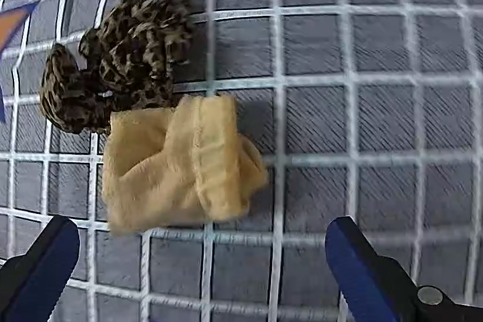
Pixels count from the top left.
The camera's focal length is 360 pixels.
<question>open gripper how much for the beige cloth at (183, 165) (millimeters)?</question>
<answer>about 78 mm</answer>
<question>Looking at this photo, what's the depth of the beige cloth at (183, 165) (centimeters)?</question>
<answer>about 17.3 cm</answer>
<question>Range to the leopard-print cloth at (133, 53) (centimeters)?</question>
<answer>about 19.6 cm</answer>
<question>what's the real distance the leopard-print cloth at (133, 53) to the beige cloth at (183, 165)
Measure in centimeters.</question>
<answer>about 6.9 cm</answer>
